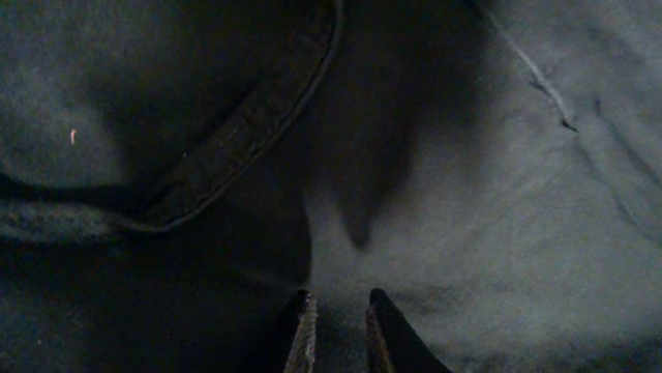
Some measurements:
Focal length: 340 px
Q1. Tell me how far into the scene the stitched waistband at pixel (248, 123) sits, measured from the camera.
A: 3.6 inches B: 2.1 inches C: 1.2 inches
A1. A: 3.6 inches

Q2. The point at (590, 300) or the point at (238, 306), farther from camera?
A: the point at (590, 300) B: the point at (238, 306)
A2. A: the point at (590, 300)

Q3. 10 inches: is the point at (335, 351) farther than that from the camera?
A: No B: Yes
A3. A: No

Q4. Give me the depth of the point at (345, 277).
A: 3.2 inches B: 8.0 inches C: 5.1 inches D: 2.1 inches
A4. C: 5.1 inches

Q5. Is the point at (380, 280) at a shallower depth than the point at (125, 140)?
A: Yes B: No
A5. B: No

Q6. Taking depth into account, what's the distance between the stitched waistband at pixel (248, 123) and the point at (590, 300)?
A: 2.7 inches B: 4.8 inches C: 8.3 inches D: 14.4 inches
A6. C: 8.3 inches

